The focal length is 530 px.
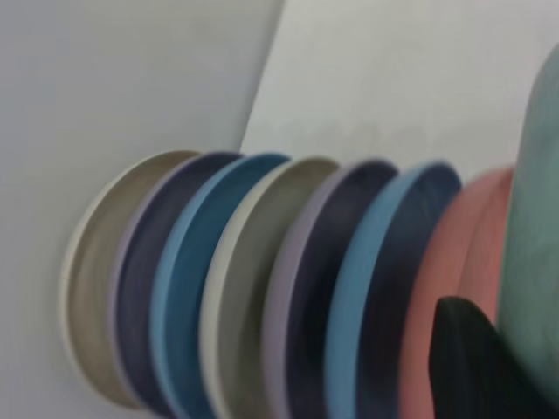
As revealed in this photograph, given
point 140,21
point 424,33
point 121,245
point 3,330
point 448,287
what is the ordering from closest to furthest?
point 448,287, point 121,245, point 3,330, point 140,21, point 424,33

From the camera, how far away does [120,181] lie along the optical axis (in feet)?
1.145

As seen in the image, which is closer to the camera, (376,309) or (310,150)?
(376,309)

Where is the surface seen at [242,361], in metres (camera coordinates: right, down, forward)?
(-0.024, 0.081, 0.296)

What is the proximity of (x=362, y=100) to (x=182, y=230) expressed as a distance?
0.272 m

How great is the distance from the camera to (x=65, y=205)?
1.236 feet

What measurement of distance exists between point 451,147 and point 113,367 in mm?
316

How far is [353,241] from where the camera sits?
272 millimetres

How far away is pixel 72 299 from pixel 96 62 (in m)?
0.172

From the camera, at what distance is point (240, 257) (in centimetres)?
28.8

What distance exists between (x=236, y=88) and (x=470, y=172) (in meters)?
0.234

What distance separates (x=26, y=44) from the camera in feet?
1.124

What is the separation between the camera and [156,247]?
31.5 centimetres

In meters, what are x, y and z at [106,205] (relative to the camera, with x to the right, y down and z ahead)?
(-0.114, -0.007, 0.341)

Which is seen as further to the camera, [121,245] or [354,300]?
[121,245]

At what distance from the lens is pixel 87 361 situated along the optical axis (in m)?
0.318

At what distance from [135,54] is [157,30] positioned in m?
0.032

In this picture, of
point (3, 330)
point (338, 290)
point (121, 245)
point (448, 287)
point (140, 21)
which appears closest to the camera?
point (448, 287)

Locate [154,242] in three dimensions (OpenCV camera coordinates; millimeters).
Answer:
(-77, 16, 315)

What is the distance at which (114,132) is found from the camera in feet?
1.329

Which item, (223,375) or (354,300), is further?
(223,375)

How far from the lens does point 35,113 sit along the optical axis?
35.0cm

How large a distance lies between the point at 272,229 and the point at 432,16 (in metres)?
0.310
